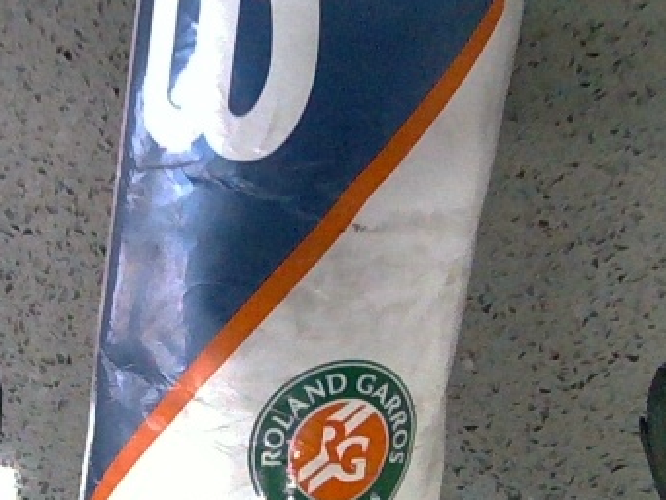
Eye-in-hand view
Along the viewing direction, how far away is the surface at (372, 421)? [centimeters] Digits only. 12.6
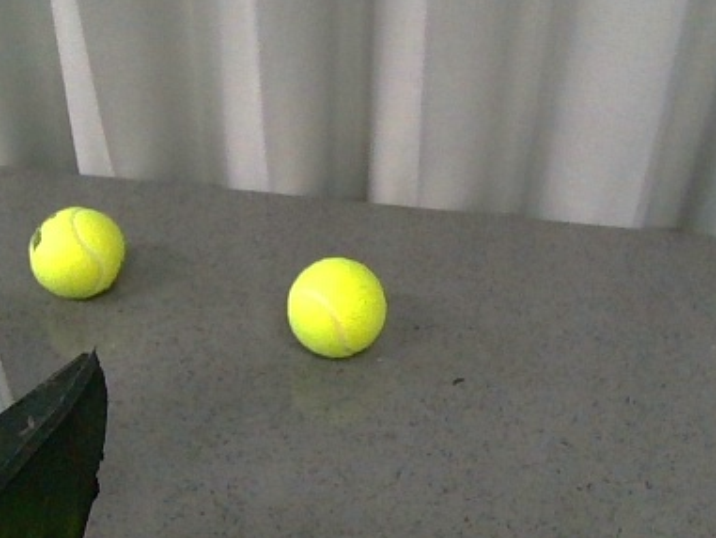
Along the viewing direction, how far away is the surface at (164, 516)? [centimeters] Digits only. 41.9
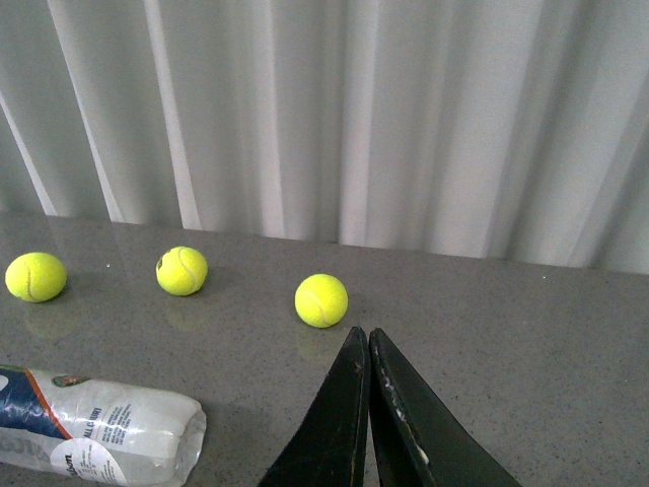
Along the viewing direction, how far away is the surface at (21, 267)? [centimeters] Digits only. 52.2
